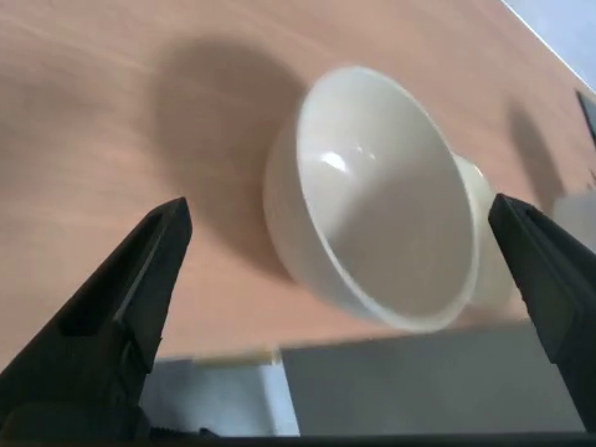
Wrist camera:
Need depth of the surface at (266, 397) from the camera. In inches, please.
Roughly 40.7 in.
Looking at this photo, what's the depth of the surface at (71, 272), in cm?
Roughly 16.1 cm.
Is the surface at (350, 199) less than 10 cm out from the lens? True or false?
False.
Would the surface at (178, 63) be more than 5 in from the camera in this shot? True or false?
True.
